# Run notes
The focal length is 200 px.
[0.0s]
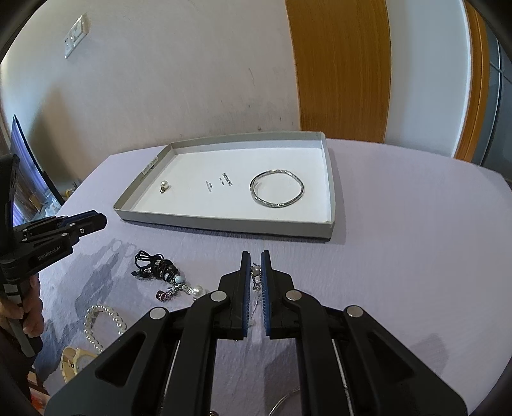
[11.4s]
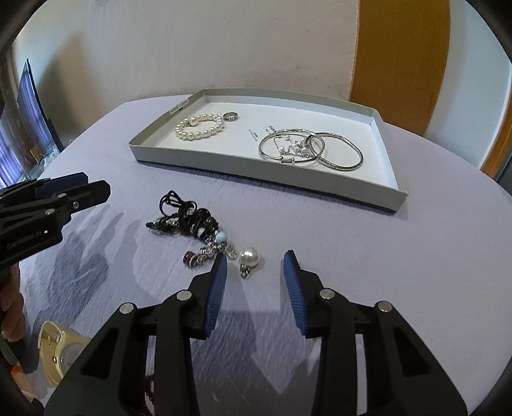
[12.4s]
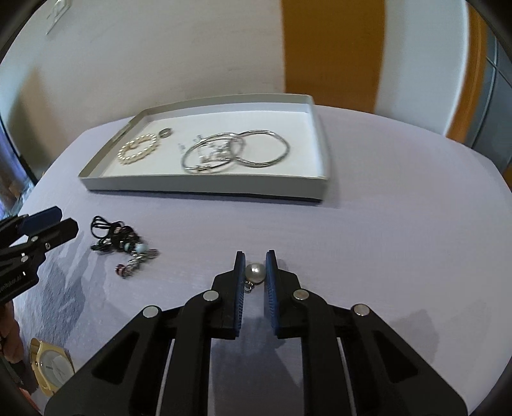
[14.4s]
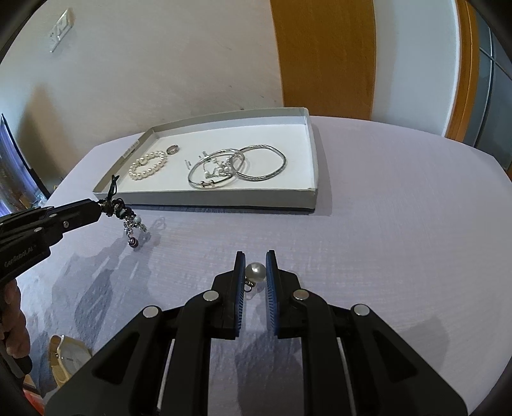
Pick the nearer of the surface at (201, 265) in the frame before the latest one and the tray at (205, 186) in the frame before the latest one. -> The surface at (201, 265) in the frame before the latest one
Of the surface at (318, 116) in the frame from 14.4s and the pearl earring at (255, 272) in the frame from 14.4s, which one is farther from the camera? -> The surface at (318, 116) in the frame from 14.4s
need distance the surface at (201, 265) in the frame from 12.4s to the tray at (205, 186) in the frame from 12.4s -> About 6.6 cm
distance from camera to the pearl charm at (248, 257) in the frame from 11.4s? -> About 12.4 cm
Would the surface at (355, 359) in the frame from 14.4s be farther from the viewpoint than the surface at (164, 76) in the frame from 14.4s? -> No
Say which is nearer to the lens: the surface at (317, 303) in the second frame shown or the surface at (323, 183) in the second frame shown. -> The surface at (317, 303) in the second frame shown
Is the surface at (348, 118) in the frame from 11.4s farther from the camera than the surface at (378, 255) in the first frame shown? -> Yes
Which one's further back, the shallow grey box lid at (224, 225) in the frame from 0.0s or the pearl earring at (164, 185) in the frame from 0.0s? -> The pearl earring
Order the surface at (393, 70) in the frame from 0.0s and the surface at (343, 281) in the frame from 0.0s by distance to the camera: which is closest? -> The surface at (343, 281) in the frame from 0.0s
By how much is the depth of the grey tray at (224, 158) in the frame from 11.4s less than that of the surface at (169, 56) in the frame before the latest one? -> 10.4 cm
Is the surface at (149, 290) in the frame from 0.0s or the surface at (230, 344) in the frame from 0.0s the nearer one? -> The surface at (230, 344) in the frame from 0.0s
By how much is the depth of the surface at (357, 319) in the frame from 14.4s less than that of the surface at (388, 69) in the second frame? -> 14.4 cm
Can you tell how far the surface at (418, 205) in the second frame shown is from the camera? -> About 15.4 cm
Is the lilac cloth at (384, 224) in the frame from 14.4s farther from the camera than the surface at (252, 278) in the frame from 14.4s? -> Yes
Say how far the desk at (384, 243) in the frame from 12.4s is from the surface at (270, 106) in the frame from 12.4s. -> About 24.6 cm
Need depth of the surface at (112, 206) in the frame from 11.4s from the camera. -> About 17.0 cm
